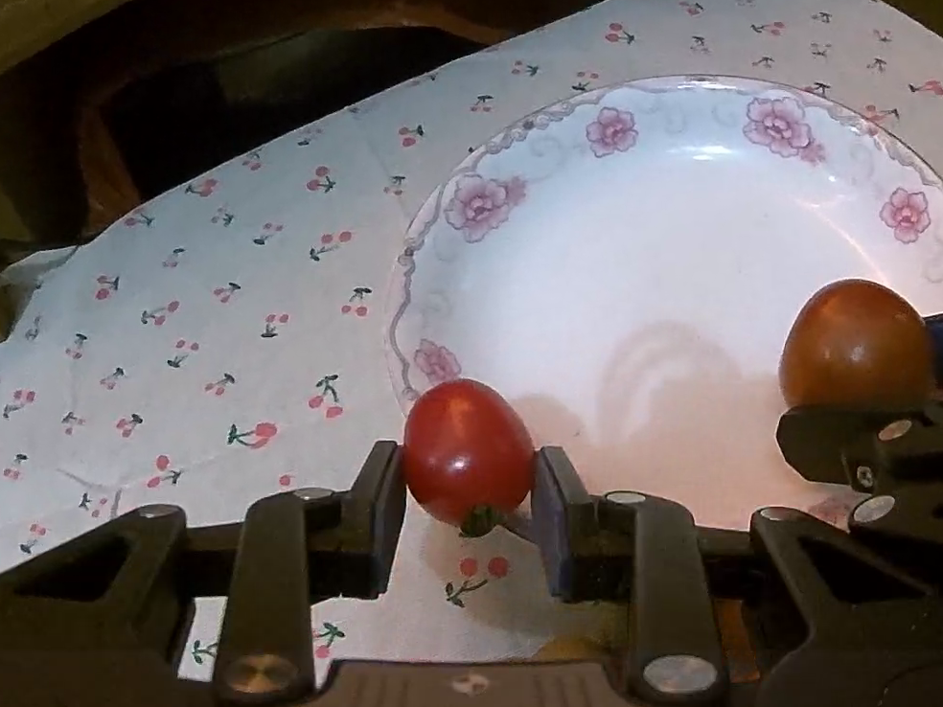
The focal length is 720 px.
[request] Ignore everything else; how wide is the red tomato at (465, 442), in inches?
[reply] 1.1 in
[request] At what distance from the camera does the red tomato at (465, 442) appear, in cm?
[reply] 14.2 cm
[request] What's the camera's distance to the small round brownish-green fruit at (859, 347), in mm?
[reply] 143 mm
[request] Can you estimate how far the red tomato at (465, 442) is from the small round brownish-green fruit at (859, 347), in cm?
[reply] 9.0 cm
